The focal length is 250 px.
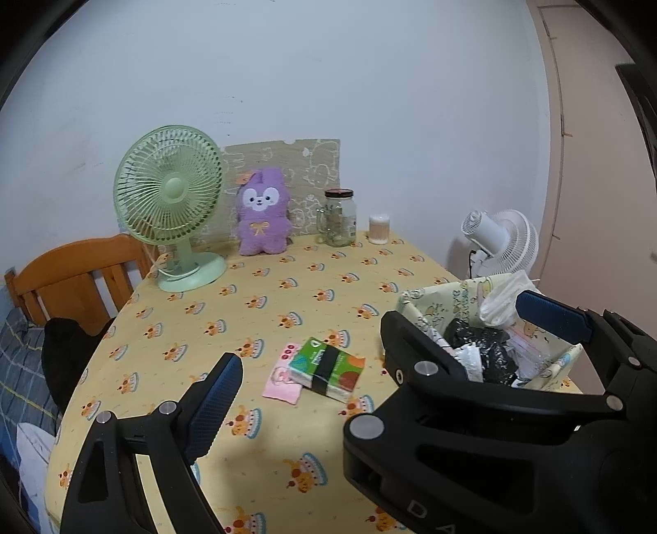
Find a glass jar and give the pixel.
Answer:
(339, 218)

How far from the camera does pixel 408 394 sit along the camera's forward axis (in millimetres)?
62

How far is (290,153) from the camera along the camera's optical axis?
0.61 m

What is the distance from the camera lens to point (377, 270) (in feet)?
1.69

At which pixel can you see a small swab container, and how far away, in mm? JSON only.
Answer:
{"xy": [379, 229], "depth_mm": 643}

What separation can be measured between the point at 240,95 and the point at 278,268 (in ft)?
1.58

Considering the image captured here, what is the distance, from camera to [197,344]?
0.32 meters

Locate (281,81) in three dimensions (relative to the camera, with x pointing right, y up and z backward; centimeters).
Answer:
(-13.2, 54.8, -49.6)

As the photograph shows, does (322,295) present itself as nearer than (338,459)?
No

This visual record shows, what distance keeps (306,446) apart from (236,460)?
6.9 centimetres

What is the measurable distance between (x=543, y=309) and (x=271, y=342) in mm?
311

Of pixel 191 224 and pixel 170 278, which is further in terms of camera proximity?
pixel 170 278

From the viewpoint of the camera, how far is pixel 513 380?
0.627ft

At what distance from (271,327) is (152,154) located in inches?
13.86

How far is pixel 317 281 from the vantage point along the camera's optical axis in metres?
0.48

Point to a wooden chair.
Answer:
(78, 271)

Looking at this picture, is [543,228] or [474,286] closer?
[474,286]

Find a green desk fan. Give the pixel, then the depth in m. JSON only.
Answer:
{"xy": [173, 206], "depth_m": 0.349}

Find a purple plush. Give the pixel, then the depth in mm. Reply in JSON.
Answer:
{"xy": [263, 214], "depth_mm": 569}

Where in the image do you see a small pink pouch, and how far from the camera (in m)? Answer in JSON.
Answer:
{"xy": [281, 380], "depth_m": 0.264}

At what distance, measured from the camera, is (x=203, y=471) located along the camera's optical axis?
166 millimetres

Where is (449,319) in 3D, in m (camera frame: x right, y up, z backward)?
(0.141, -0.038, -0.277)

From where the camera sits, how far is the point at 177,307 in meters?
0.41
